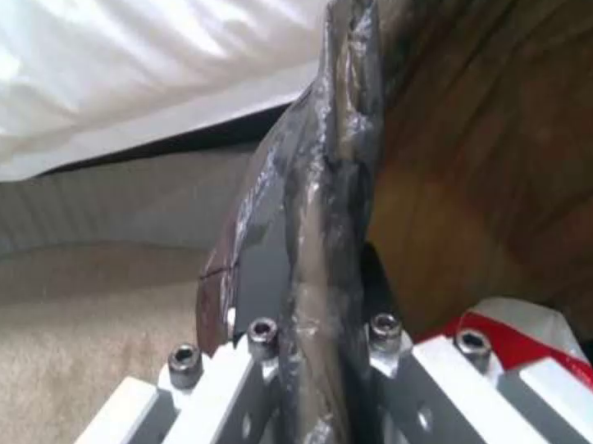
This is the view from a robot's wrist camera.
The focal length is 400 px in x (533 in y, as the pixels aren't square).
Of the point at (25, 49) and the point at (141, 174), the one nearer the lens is the point at (25, 49).
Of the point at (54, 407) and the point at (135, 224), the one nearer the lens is the point at (54, 407).
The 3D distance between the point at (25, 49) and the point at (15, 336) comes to 15.9 inches.
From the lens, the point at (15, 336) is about 24.9 inches away.
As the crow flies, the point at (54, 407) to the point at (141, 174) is 11.5 inches.
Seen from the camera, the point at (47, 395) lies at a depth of 22.6 inches.
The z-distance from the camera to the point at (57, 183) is 25.8 inches.
